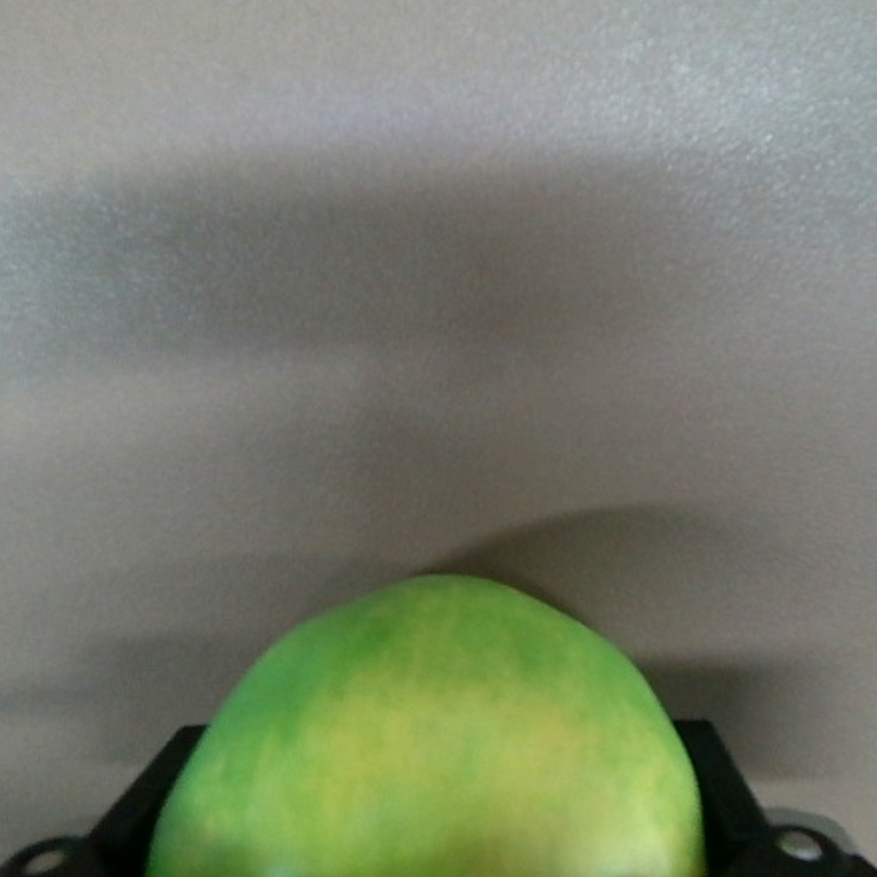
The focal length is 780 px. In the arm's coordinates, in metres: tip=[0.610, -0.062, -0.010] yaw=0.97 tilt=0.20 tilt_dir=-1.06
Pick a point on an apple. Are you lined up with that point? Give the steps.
Apple: at (422, 774)
Spot straight below the gripper: (447, 738)
Offset right in the image ≈ 0.006 m (measured in the arm's xy plane; from this camera angle, the point appears left of the landing spot)
Offset up in the image ≈ 0.039 m (measured in the arm's xy plane; from this camera angle, the point appears below the landing spot)
Image right, in the arm's axes = (cos(yaw), sin(yaw)) = (cos(0.97), sin(0.97)) = (0.565, 0.825)
Image up, in the arm's axes = (-sin(yaw), cos(yaw)) = (-0.825, 0.565)
Move = offset right × image right + offset up × image up = 0.006 × (0.565, 0.825) + 0.039 × (-0.825, 0.565) = (-0.029, 0.027) m
Target = tip + move = (0.610, -0.062) + (-0.029, 0.027) = (0.581, -0.035) m
Length of the move = √((-0.029)² + 0.027²) = 0.040 m
Lined up (within 0.02 m)? 0.040 ≥ 0.02, so no
